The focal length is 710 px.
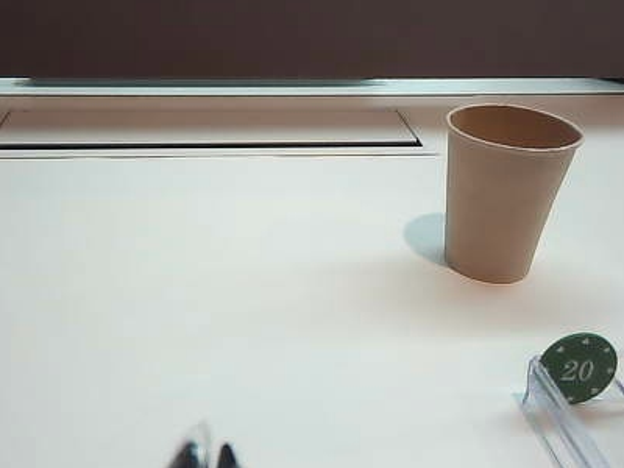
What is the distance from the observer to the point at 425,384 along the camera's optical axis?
0.357 meters

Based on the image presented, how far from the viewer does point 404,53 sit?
705 mm

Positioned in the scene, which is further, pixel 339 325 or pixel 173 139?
pixel 173 139

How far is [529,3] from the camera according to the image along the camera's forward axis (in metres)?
0.696

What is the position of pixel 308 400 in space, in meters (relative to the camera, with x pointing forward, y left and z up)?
(0.344, 0.002, -0.079)

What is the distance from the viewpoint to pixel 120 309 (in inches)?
15.53

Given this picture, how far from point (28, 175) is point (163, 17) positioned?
21.3 cm

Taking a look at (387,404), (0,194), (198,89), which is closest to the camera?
(387,404)

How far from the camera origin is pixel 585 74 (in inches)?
29.37

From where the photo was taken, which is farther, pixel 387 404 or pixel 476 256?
pixel 476 256

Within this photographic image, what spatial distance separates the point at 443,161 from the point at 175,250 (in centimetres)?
25.5

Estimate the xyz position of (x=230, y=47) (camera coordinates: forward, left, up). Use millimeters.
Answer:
(676, 80, 182)

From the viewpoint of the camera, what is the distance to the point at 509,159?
38.7 centimetres

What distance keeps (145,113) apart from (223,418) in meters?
0.401

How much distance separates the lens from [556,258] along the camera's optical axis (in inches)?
18.59

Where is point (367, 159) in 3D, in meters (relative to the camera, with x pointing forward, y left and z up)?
(0.589, -0.046, 0.062)

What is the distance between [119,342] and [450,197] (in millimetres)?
208

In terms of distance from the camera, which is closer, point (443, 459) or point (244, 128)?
point (443, 459)

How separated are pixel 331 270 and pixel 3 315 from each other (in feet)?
0.625

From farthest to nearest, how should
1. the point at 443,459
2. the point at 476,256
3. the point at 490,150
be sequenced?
the point at 476,256
the point at 490,150
the point at 443,459

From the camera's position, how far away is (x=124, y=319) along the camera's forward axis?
1.271 feet

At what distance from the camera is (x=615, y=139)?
657 mm

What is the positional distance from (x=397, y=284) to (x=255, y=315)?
91 millimetres
